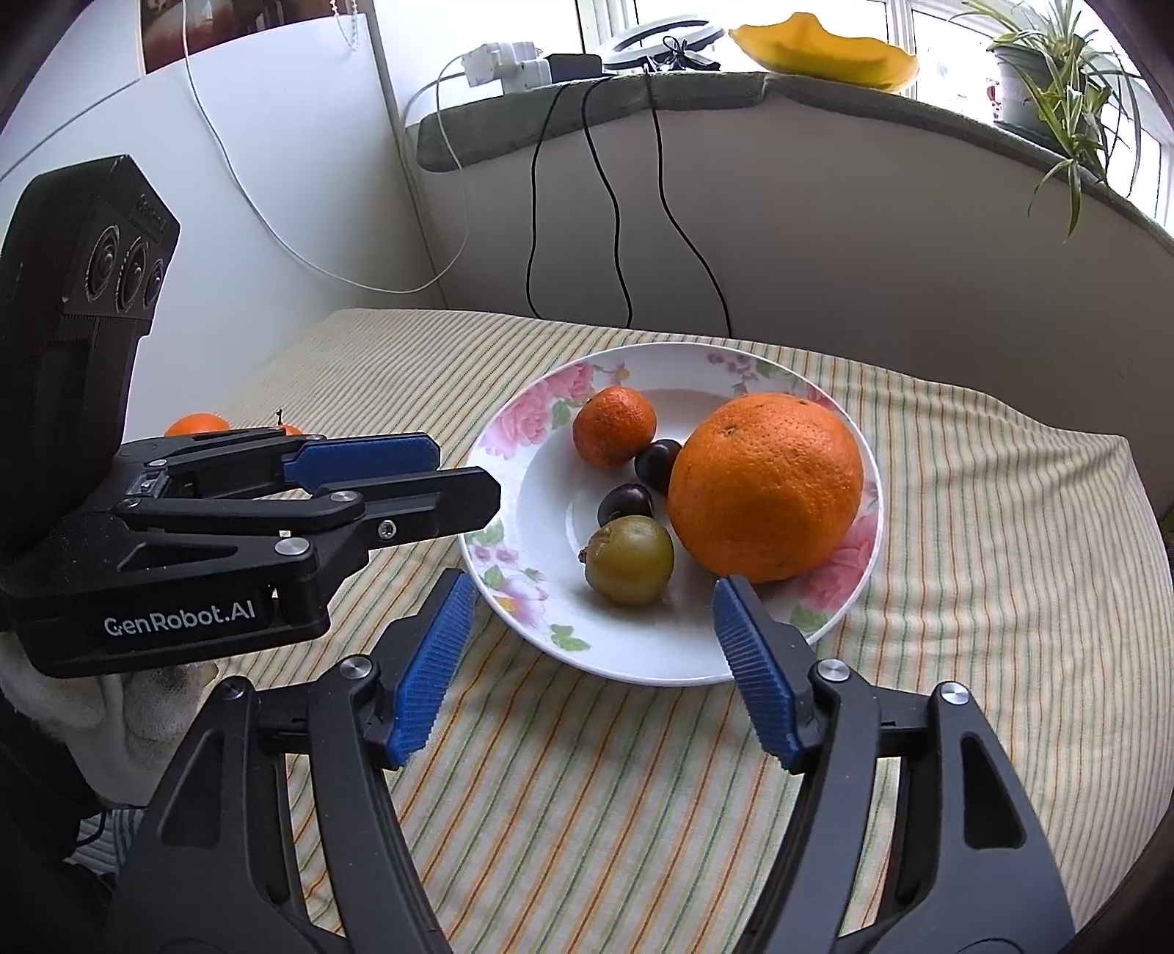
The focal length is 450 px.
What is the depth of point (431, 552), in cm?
20.4
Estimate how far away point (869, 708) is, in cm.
5.8
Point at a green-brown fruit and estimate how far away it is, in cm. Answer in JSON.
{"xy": [632, 560], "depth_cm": 15.0}
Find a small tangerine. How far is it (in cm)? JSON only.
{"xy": [615, 428], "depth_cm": 19.5}
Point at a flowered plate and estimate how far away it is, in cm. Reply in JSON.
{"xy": [685, 636], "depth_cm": 14.4}
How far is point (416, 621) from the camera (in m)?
0.091
